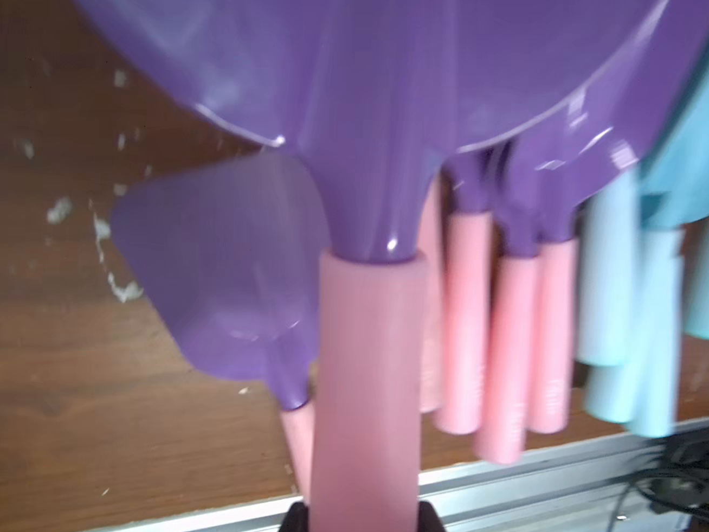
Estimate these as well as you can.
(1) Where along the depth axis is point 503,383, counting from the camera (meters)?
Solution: 0.180
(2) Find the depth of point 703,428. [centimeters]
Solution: 30.9
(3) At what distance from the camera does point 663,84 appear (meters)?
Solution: 0.153
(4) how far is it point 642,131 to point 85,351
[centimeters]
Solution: 24.9
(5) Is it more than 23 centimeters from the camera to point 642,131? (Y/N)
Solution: N
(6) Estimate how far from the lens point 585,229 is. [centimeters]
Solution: 18.0
